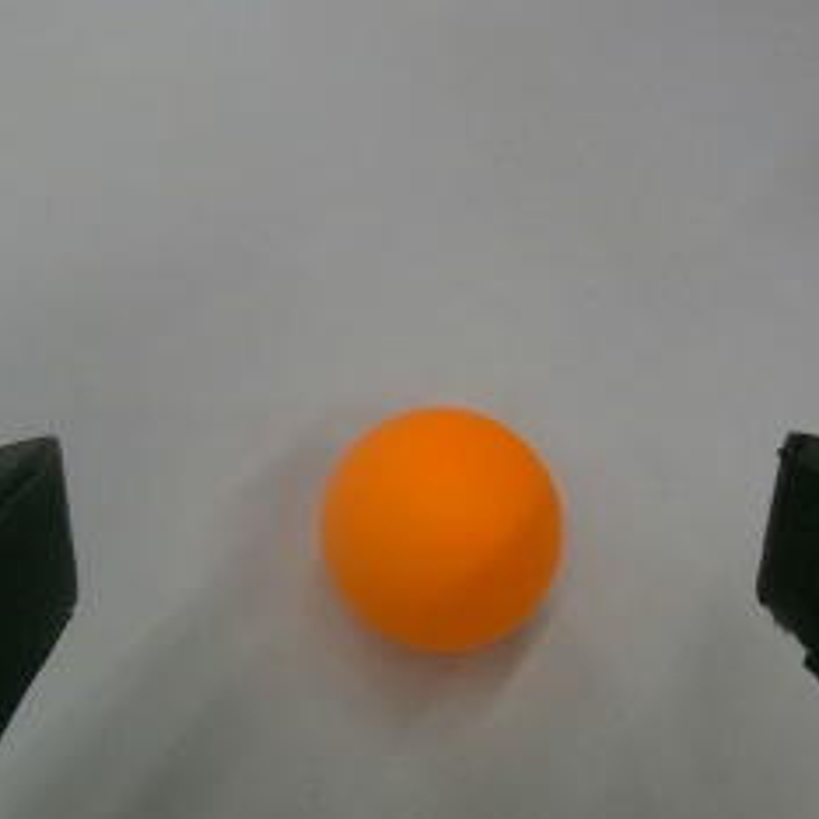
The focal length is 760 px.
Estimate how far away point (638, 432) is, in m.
0.168
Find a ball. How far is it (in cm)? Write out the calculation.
Pixel: (442, 530)
Opposite edges: (441, 407), (441, 652)
Size in pixels = 652 - 407 = 245 px
Physical size ~ 3.8 cm
Depth = focal length * physical size / size in pixels = 760 * 3.8 / 245 = 11.8 cm
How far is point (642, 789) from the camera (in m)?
0.124
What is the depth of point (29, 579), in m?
0.077
